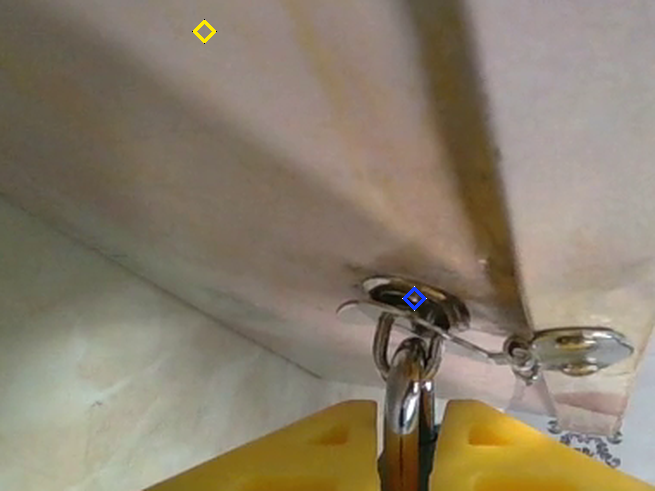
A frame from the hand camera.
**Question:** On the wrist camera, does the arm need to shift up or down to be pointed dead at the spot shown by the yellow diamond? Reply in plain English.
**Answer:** It has to go up to point at the spot shown by the yellow diamond.

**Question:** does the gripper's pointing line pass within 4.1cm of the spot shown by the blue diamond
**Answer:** Yes

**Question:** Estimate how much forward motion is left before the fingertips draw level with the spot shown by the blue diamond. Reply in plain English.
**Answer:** 1.0cm ahead.

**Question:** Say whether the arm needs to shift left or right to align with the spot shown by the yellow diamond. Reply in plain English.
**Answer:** left

